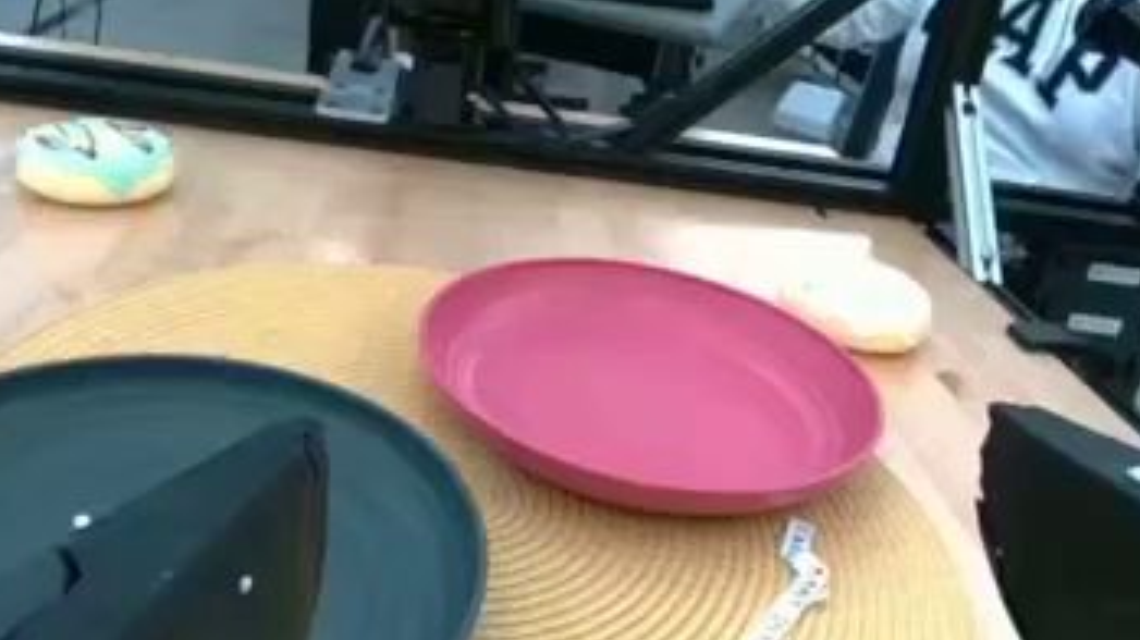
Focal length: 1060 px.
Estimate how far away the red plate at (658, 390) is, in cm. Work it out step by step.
Physical size ≈ 19.3 cm
Edges: (424, 332), (874, 445)
Size in pixels = √((874 − 424)² + (445 − 332)²) = 464 px
Depth = focal length × physical size / size in pixels = 1060 × 19.3 / 464 = 44.1 cm
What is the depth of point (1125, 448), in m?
0.093
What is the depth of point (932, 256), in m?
0.717
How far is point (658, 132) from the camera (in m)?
0.770
